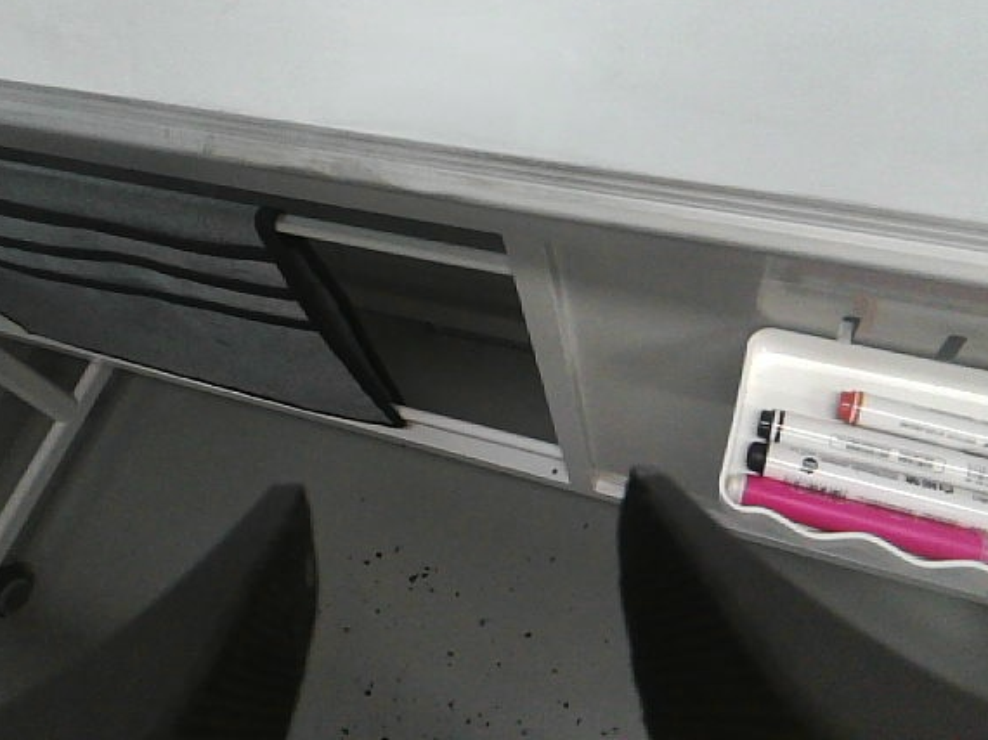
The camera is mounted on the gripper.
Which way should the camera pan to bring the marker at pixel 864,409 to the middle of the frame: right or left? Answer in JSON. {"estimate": "right"}
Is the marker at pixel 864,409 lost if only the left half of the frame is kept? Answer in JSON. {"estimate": "yes"}
